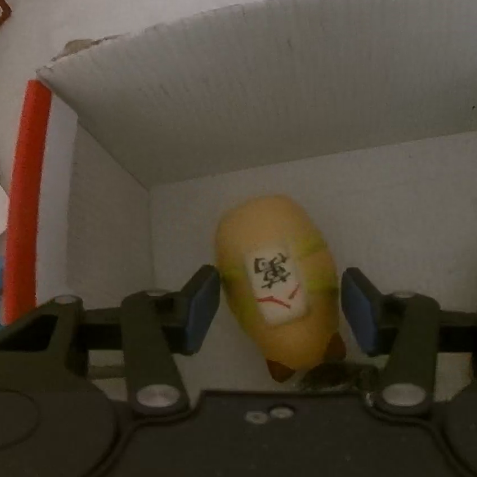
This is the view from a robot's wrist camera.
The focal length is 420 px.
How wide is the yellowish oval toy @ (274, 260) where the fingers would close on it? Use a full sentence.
The width across the yellowish oval toy @ (274, 260) works out to 0.043 metres.
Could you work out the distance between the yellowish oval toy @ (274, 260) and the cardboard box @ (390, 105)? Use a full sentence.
The 3D distance between the yellowish oval toy @ (274, 260) and the cardboard box @ (390, 105) comes to 0.084 metres.
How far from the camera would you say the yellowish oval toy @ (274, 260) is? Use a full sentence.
The camera depth at the yellowish oval toy @ (274, 260) is 0.148 metres.
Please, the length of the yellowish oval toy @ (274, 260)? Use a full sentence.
The true length of the yellowish oval toy @ (274, 260), not its pixel size, is 0.069 metres.
